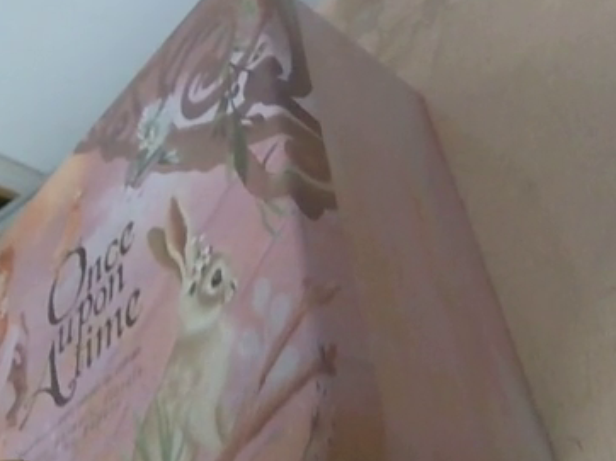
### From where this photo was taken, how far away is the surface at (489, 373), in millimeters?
Approximately 169 millimeters.

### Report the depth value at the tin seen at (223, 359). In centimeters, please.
It's 14 centimeters away.

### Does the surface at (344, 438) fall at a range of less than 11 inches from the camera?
yep

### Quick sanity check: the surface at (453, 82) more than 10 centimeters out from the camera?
yep

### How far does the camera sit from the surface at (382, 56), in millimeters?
293 millimeters from the camera.

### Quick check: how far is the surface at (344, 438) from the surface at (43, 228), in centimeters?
Roughly 19 centimeters in a straight line.

